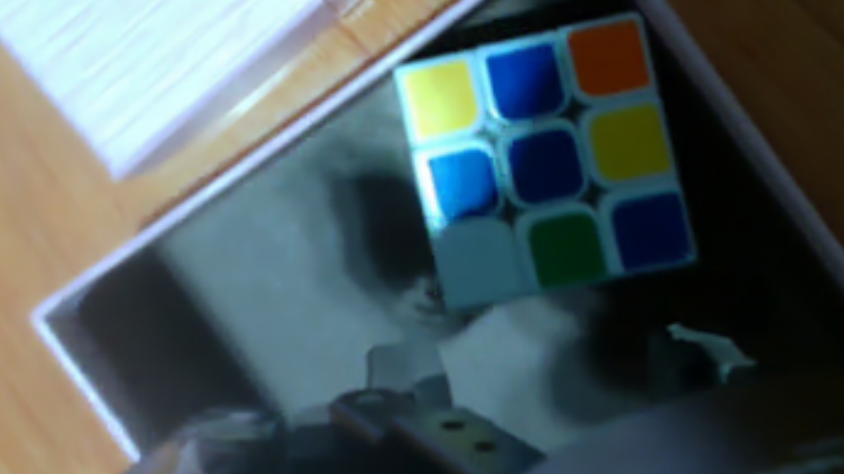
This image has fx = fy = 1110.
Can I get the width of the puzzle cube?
54 mm

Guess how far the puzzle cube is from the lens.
239 mm

